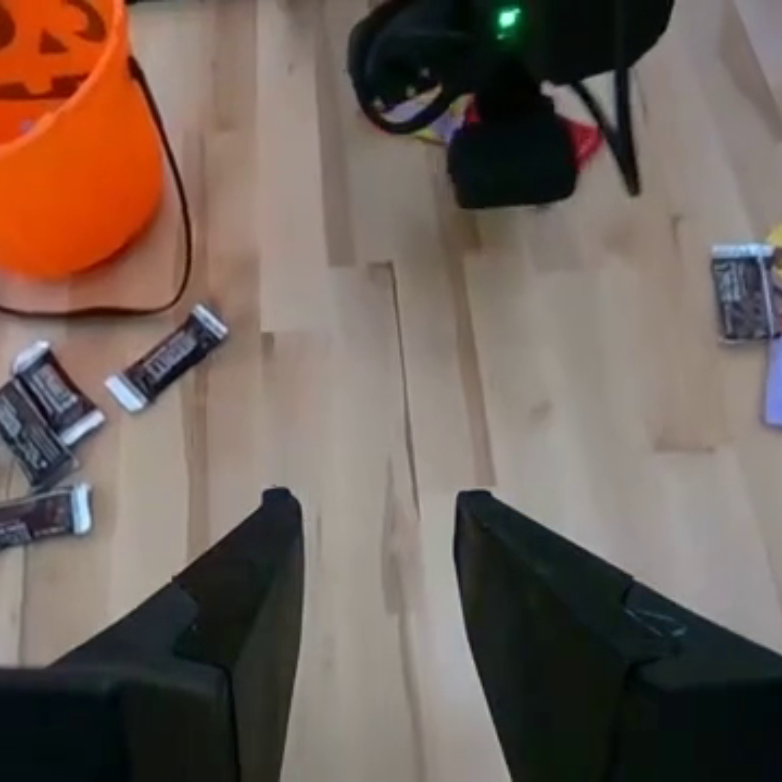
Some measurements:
Working leftmost-first in the camera view, which should be grasped before the other, the dark candy bar located at [9, 413] or the dark brown foil-wrapped chocolate bar located at [203, 333]?
the dark candy bar
Suppose the robot is aiming for the dark brown foil-wrapped chocolate bar located at [203, 333] but is positioned above the dark candy bar located at [9, 413] by mistake. To fix this, should it move right or left?
right
